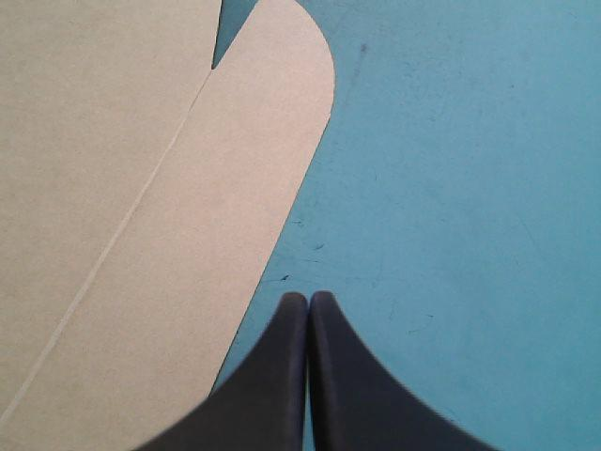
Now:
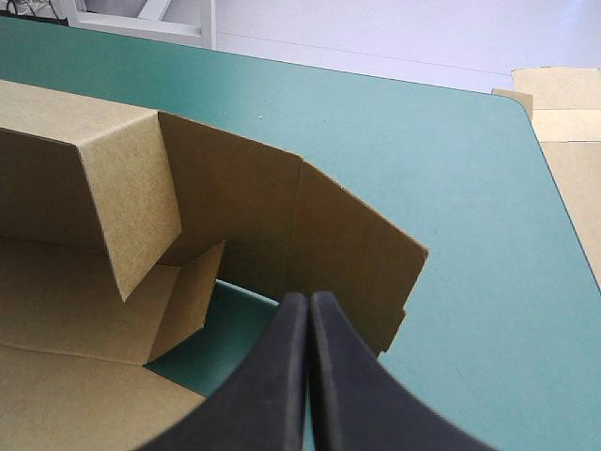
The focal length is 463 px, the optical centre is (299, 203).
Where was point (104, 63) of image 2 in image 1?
out of view
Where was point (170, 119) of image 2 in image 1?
out of view
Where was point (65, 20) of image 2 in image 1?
out of view
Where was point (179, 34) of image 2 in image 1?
out of view
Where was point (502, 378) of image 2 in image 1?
[573, 235]
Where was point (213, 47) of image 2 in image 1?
out of view
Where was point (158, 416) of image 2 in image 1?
[185, 230]
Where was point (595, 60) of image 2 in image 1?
out of view
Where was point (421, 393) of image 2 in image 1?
[476, 240]
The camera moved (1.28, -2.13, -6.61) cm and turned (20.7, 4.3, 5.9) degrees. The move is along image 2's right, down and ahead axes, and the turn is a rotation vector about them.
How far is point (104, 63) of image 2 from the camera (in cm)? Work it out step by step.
Same point in image 1: out of view, so can't triangulate
Depth by eye ~ 67.3 cm
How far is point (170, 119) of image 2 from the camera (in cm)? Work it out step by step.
Same point in image 1: out of view, so can't triangulate
Depth by eye ~ 31.4 cm
